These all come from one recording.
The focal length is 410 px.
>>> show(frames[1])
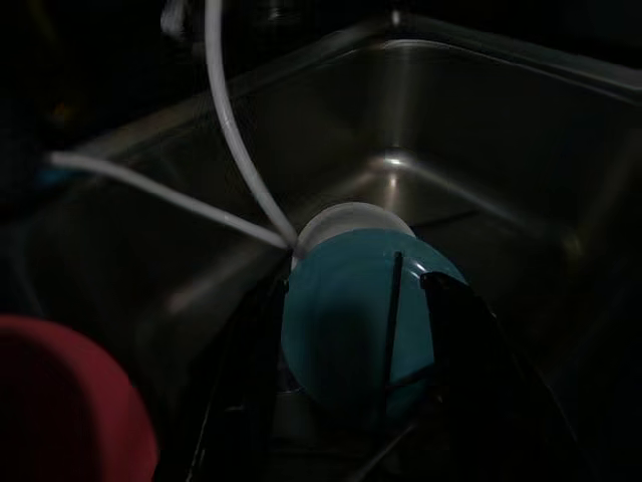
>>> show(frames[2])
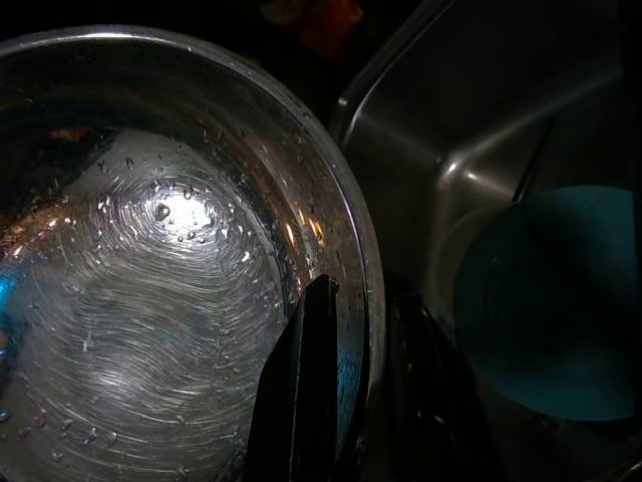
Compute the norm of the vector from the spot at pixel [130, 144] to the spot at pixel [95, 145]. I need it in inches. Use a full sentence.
In the real scene, the spot at pixel [130, 144] and the spot at pixel [95, 145] are separated by 0.5 inches, point to point.
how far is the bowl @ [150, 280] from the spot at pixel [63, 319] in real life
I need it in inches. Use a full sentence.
The distance from the spot at pixel [63, 319] to the bowl @ [150, 280] is 1.2 inches.
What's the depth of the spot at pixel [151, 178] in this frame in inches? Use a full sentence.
The camera sees the spot at pixel [151, 178] at a depth of 5.4 inches.
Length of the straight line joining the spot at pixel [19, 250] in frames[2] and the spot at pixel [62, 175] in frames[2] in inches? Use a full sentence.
The real-world distance between the spot at pixel [19, 250] in frames[2] and the spot at pixel [62, 175] in frames[2] is approximately 1.1 inches.
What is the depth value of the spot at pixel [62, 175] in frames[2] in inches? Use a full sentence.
As far as I can tell, the spot at pixel [62, 175] in frames[2] is 5.6 inches from the camera.
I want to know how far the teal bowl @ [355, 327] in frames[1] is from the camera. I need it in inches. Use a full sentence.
The estimated depth of the teal bowl @ [355, 327] in frames[1] from the camera is 15.5 inches.
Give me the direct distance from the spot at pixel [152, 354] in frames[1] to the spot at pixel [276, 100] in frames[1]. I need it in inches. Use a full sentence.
The spot at pixel [152, 354] in frames[1] and the spot at pixel [276, 100] in frames[1] are 11.8 inches apart.
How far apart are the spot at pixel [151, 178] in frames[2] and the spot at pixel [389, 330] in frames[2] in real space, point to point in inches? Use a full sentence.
The distance separating the spot at pixel [151, 178] in frames[2] and the spot at pixel [389, 330] in frames[2] is roughly 3.9 inches.
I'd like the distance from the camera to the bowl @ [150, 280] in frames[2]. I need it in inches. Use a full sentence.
The bowl @ [150, 280] in frames[2] is at a depth of 5.4 inches.
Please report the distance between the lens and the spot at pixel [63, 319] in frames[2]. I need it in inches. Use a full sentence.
The depth of the spot at pixel [63, 319] in frames[2] is 5.3 inches.
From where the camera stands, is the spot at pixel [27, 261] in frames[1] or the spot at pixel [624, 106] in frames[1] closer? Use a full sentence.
In the depth comparison of the spot at pixel [27, 261] in frames[1] and the spot at pixel [624, 106] in frames[1], the closer one is the spot at pixel [27, 261] in frames[1].
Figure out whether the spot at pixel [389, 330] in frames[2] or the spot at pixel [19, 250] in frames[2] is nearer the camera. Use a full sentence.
Between the spot at pixel [19, 250] in frames[2] and the spot at pixel [389, 330] in frames[2], the one closer to the camera is the spot at pixel [389, 330] in frames[2].
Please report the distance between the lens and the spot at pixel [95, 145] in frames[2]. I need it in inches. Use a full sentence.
Measured from the camera, the spot at pixel [95, 145] in frames[2] is 5.5 inches away.
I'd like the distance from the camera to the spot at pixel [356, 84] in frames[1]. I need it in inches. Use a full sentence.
The distance from the camera to the spot at pixel [356, 84] in frames[1] is 20.3 inches.
